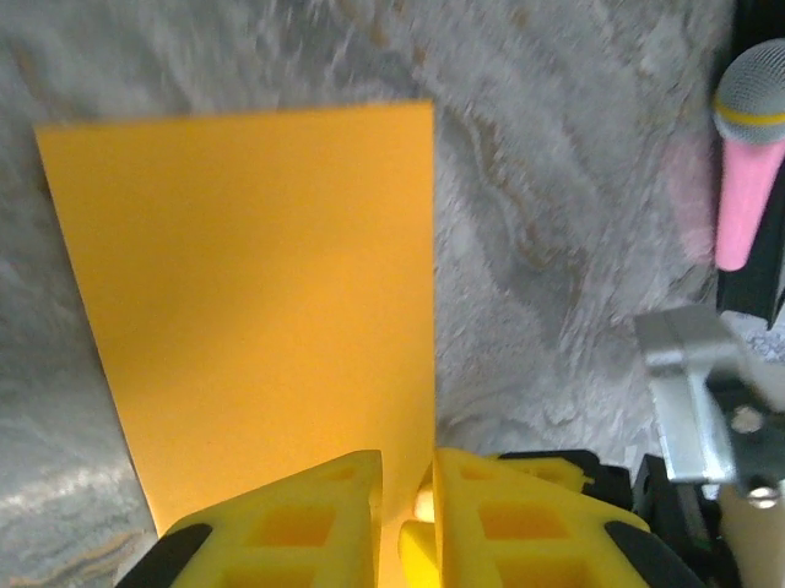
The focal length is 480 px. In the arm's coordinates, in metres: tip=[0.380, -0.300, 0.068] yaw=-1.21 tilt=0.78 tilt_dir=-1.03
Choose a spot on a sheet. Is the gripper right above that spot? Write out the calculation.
Sheet: at (245, 306)
Where the gripper would land: (273, 383)
Gap right in the picture ≈ -0.006 m
Gap up in the picture ≈ 0.024 m
Picture right, in the arm's axes = (cos(yaw), sin(yaw)) = (cos(-1.21), sin(-1.21)) = (0.353, -0.936)
Picture up, in the arm's axes = (-sin(yaw), cos(yaw)) = (0.936, 0.353)
Move = gap right × picture right + gap up × picture up = -0.006 × (0.353, -0.936) + 0.024 × (0.936, 0.353) = (0.020, 0.014) m
Target = tip + move = (0.380, -0.300) + (0.020, 0.014) = (0.400, -0.286) m
Distance to move = √(0.020² + 0.014²) = 0.024 m
Lined up (within 0.02 m)? 0.024 ≥ 0.02, so no
